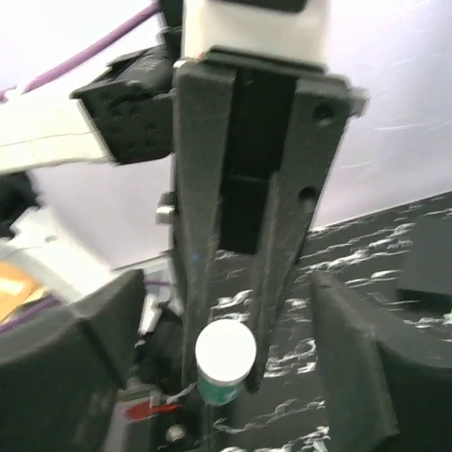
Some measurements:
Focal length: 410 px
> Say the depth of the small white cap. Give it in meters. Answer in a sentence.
I'd say 0.136 m.
